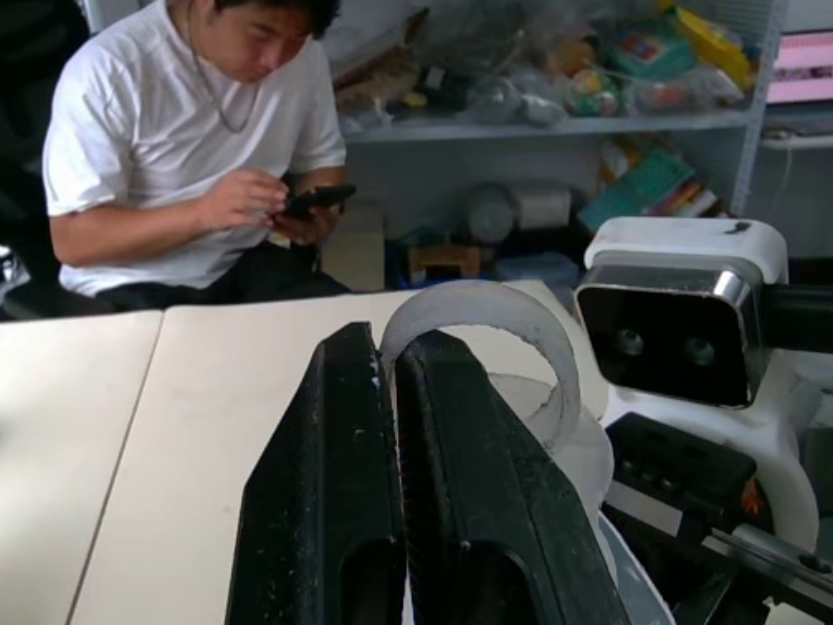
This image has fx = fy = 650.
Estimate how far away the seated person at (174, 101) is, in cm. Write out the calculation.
Real size ≈ 46.4 cm
Edge pixels: (51, 105), (334, 97)
Apparent size = sqrt((334 - 51)^2 + (105 - 97)^2) = 283 px
Distance = focal length * real size / apparent size = 650 * 46.4 / 283 = 106.6 cm
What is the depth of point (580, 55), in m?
1.494
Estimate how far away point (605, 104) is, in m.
1.458
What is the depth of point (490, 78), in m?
1.510
